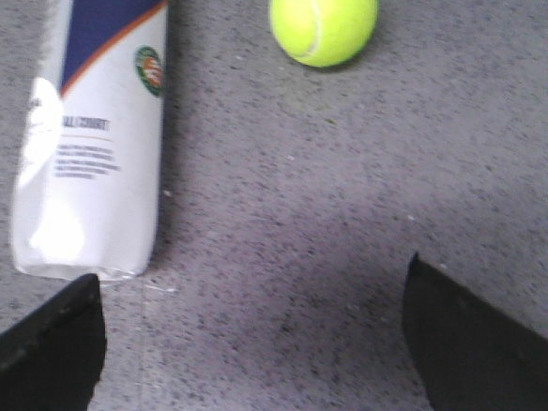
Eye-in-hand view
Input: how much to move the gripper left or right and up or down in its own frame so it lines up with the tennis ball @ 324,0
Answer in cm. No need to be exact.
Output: right 4 cm / up 7 cm
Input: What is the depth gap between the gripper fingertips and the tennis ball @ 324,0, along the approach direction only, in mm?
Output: 190 mm
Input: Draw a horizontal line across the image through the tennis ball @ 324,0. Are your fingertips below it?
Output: yes
